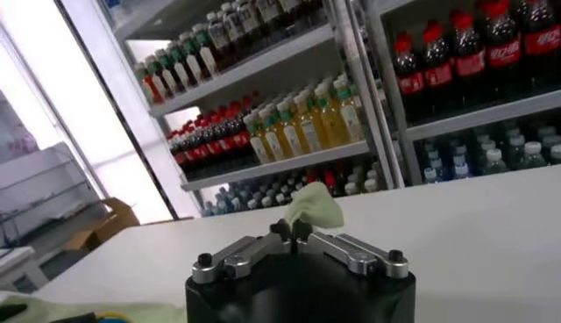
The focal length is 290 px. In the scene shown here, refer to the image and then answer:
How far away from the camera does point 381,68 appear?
0.799m

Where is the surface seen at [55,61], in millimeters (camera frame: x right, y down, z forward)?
(-1876, -847, 2371)

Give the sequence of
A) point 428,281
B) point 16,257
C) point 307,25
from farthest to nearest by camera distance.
point 16,257 > point 307,25 > point 428,281

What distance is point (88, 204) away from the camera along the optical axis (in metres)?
2.923

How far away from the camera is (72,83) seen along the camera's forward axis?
7.905 ft

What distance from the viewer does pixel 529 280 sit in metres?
0.233

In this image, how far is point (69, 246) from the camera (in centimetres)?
246.6

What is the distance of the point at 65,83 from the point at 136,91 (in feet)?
2.742

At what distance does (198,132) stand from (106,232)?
75.46 inches

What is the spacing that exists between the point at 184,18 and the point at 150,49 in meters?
0.761

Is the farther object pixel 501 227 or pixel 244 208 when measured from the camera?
pixel 244 208

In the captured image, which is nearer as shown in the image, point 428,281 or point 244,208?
point 428,281

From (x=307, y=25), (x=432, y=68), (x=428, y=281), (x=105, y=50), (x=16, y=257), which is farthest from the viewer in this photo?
(x=105, y=50)

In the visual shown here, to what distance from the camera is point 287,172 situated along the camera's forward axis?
1323 mm

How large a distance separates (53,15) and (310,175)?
240.3 cm

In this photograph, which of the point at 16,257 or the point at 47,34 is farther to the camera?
the point at 47,34

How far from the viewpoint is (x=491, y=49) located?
2.302ft

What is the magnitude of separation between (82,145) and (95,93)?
656mm

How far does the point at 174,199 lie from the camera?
2.512 meters

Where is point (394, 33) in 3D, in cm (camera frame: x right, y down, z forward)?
(39.6, -46.6, 102.9)

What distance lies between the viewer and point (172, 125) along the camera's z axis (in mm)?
2137

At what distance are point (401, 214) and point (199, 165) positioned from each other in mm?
1033

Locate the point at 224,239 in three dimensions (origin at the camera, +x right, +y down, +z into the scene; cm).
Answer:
(-10.3, 12.9, 50.9)
